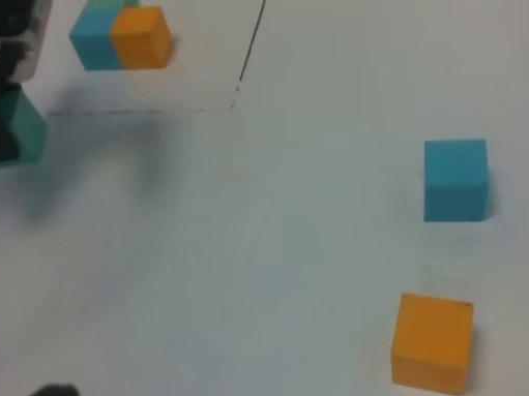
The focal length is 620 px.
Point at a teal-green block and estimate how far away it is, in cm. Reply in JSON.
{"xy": [17, 111], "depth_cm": 42.1}
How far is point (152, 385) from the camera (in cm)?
39.9
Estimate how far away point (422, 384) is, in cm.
36.1
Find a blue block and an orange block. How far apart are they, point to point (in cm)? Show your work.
Blue block: pixel (456, 164), depth ≈ 41.5 cm
Orange block: pixel (433, 330), depth ≈ 34.9 cm
Gap across the image ≈ 10.6 cm
Depth gap = 41.5 - 34.9 = 6.6 cm
Total distance = sqrt(gap across the image^2 + depth gap^2) = sqrt(10.6^2 + 6.6^2) = 12.5 cm
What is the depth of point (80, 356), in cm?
42.2
